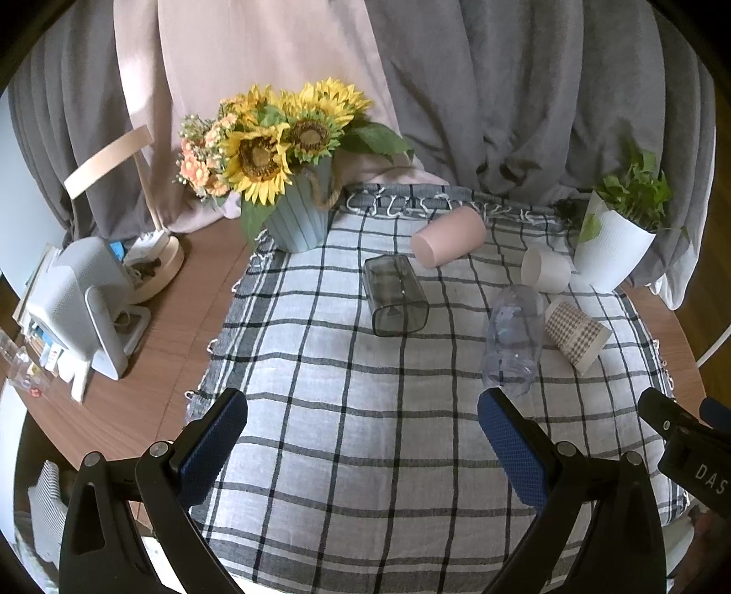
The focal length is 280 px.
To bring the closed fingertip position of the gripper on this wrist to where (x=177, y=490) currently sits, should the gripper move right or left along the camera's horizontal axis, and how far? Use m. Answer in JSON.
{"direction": "left", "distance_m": 0.051}

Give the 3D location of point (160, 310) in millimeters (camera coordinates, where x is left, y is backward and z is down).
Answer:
(354, -402, 1)

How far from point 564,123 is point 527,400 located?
0.43 m

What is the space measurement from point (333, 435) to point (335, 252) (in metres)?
0.29

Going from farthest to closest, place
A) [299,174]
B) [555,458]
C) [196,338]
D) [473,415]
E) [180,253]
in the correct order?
[180,253] > [196,338] > [299,174] > [473,415] > [555,458]

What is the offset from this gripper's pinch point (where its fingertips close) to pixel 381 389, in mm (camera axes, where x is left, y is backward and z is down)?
(-22, -169, 52)

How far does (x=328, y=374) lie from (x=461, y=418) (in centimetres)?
15.6

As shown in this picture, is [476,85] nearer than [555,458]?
No

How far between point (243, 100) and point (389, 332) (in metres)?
0.37

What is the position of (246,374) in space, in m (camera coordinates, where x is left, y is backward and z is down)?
(0.140, -0.315, 0.078)

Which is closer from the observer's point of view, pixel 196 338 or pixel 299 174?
pixel 299 174

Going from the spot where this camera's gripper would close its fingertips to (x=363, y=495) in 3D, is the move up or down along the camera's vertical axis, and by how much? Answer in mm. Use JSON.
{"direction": "down", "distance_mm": 143}

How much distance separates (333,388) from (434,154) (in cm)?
48.9

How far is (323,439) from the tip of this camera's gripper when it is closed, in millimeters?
172

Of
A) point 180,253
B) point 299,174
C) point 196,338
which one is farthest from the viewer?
point 180,253

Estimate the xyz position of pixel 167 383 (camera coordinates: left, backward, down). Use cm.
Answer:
(27.0, -31.4, 10.1)

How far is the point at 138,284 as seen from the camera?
1.296ft

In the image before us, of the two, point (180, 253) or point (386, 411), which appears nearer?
point (386, 411)

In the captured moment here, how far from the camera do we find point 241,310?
1.257 ft

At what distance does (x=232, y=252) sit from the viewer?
486 mm

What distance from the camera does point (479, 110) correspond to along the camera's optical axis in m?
0.34

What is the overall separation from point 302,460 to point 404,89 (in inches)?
23.28

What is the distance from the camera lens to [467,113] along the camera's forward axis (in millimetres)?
349

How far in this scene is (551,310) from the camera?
303 mm

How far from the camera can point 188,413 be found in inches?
11.07

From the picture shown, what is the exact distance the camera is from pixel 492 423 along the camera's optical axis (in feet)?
0.30

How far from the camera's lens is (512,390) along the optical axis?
278 mm
